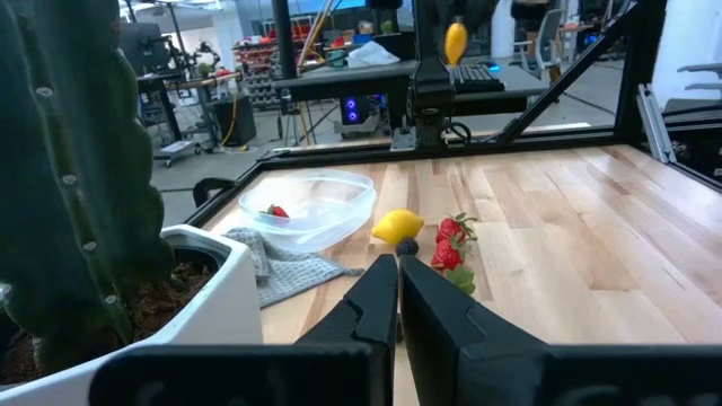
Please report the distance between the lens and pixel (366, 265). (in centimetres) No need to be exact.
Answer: 42 centimetres
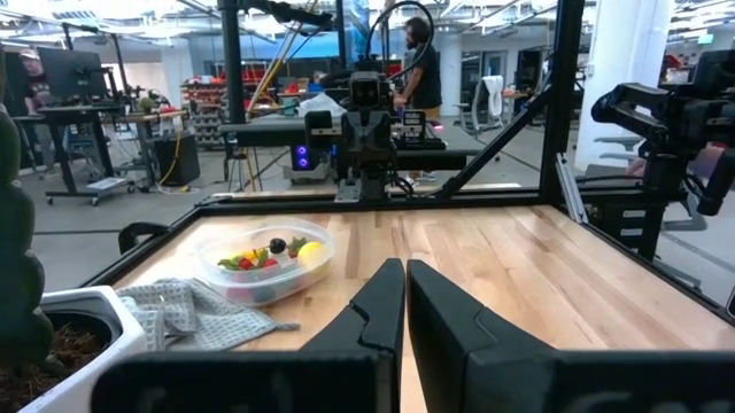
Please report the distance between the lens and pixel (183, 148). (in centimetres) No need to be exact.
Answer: 384 centimetres
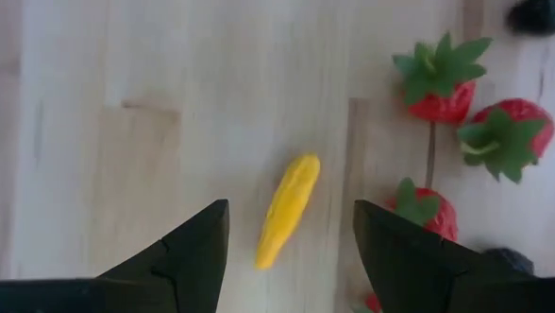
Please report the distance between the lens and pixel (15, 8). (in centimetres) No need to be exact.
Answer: 16 centimetres
